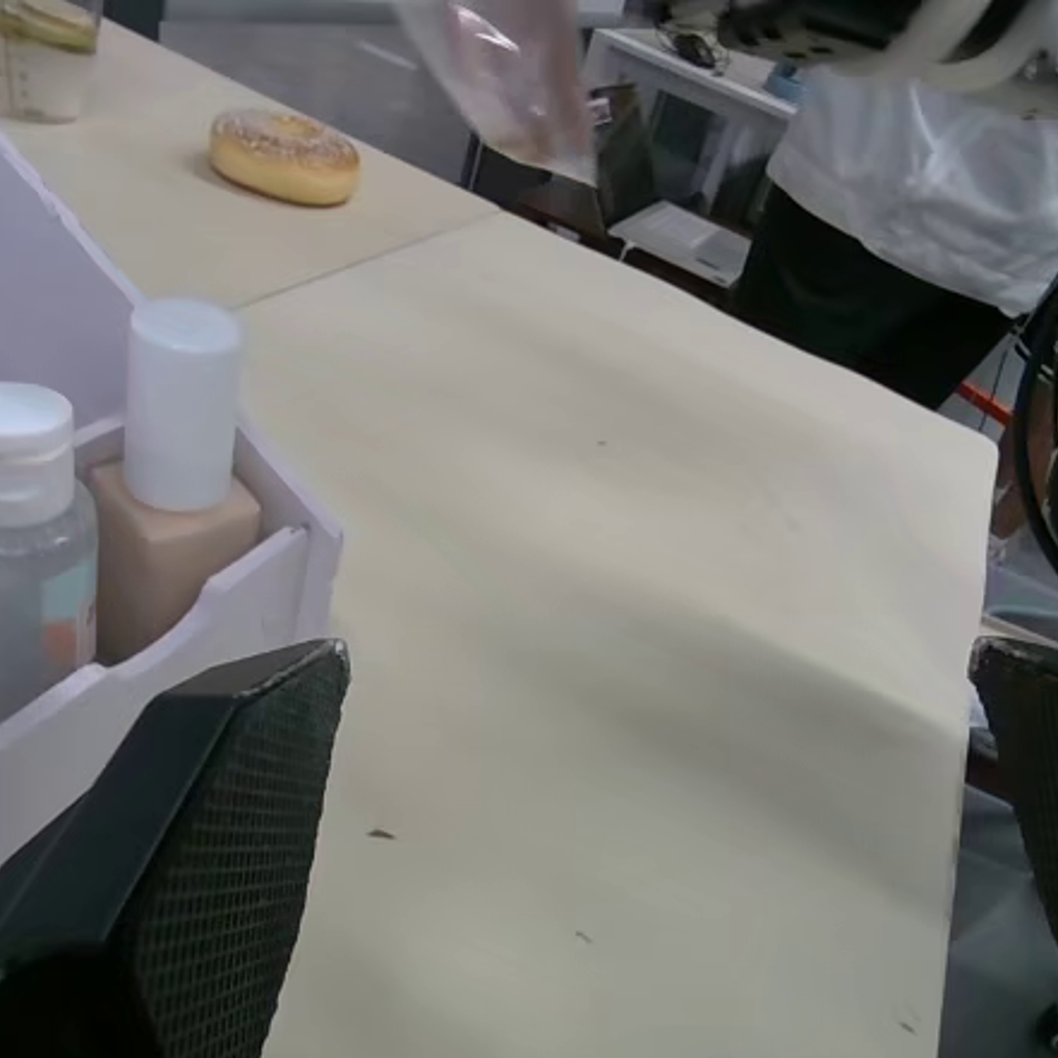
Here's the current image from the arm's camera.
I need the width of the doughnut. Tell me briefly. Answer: To fit around the doughnut, the fingers should spread 3.5 inches.
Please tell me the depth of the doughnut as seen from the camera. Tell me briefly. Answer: Seen from the camera, the doughnut lies at a depth of 22.2 inches.
